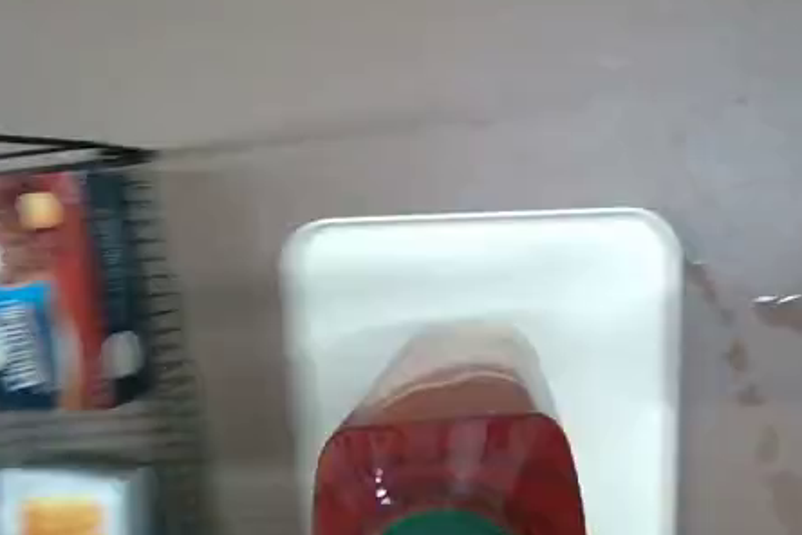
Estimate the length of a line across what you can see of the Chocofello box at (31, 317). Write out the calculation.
True span ≈ 14.8 cm
Opposite edges: (5, 173), (47, 406)
Span in pixels = sqrt((47 - 5)^2 + (406 - 173)^2) = 237 px
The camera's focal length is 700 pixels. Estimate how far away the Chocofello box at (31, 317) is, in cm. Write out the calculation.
Depth = focal length * true span / span in pixels = 700 * 14.8 / 237 = 43.7 cm
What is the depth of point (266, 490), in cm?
51.5
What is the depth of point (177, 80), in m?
0.46
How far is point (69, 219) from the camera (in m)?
0.43
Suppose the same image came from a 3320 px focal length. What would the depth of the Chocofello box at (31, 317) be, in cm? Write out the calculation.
Depth = focal length * true span / span in pixels = 3320 * 14.8 / 237 = 207.3 cm
